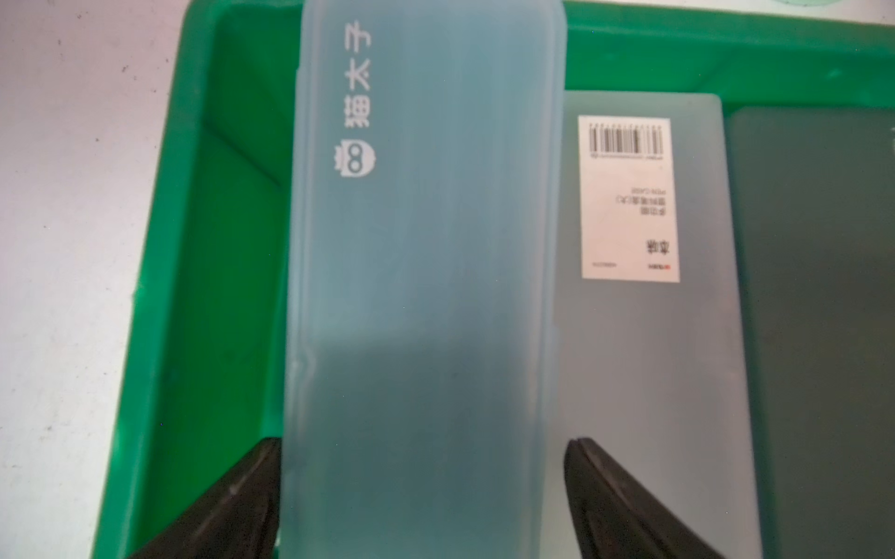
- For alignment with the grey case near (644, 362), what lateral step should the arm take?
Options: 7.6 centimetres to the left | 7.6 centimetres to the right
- 7.6 centimetres to the right
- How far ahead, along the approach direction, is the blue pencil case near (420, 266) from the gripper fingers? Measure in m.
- 0.017 metres.
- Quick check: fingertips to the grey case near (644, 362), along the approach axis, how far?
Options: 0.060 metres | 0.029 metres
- 0.029 metres
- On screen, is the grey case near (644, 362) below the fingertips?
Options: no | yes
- no
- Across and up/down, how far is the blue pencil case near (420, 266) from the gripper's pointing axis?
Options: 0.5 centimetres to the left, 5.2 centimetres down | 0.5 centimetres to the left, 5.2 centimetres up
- 0.5 centimetres to the left, 5.2 centimetres up
